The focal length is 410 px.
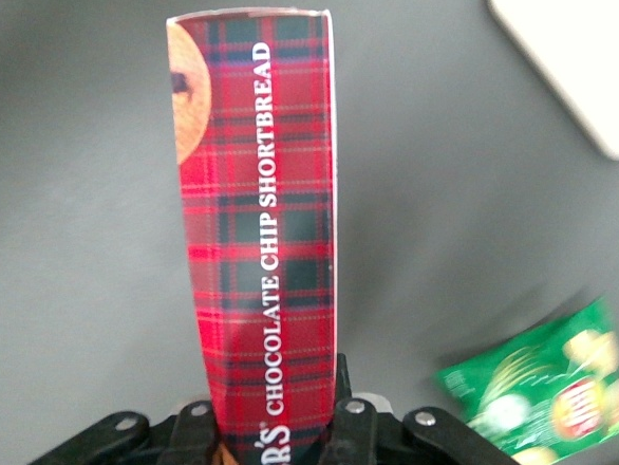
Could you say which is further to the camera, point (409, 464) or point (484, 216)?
point (484, 216)

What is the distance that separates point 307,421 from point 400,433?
2.5 centimetres

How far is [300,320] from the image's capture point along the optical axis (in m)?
0.103

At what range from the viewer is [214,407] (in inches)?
4.27

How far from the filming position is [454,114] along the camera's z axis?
0.416m

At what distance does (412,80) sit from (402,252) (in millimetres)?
171

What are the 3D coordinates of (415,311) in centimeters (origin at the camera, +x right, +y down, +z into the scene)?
(11.0, 8.2, 42.3)

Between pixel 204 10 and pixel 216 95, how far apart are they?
342 mm

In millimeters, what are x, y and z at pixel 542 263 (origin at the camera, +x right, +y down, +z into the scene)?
(255, 34, 443)

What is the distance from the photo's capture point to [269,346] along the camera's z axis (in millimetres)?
104

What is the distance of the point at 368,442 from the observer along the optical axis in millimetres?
95

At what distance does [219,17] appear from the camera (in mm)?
92

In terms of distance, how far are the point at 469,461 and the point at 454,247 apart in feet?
1.174

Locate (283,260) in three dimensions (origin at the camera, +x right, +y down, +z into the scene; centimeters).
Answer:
(-0.6, 0.7, 10.1)

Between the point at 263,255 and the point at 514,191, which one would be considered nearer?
the point at 263,255

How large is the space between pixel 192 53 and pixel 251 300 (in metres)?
0.059

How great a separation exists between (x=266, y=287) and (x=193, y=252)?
20 millimetres

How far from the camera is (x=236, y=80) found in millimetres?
94

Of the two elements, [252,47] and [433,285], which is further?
[433,285]

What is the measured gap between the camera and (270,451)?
0.350 feet

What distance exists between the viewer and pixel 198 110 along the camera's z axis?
9.5cm
